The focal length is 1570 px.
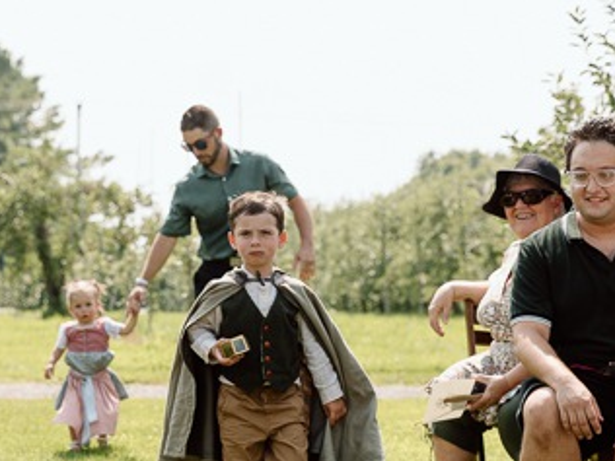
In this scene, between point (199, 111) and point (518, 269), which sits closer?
point (518, 269)

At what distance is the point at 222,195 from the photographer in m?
9.20

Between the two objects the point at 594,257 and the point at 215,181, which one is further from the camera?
the point at 215,181

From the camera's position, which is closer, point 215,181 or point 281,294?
point 281,294

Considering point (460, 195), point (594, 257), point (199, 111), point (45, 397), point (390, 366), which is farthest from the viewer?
point (460, 195)

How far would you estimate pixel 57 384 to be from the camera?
19262 mm

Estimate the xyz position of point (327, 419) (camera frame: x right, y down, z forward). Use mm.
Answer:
(91, 838, 6970)

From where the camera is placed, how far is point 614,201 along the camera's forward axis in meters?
6.43

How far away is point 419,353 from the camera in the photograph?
23.7 meters

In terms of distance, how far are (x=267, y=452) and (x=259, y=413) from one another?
0.18 metres

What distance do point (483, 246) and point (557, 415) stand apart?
97.7 ft

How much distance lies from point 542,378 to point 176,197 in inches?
141

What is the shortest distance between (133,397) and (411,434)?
17.5 feet

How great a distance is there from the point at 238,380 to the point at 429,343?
19.3 m

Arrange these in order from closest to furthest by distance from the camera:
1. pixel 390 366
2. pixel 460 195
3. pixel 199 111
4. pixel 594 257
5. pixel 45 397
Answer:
pixel 594 257, pixel 199 111, pixel 45 397, pixel 390 366, pixel 460 195

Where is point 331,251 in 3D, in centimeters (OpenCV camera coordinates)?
(63, 55, 4061)

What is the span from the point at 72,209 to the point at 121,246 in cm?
245

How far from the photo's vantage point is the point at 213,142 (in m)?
9.04

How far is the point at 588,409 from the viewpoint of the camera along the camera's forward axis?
6.01 m

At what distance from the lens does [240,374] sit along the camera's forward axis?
685 cm

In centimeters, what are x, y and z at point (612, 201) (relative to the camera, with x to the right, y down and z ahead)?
(125, -12, 642)

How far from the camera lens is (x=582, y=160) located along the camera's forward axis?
21.0 feet

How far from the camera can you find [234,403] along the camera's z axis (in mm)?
6854
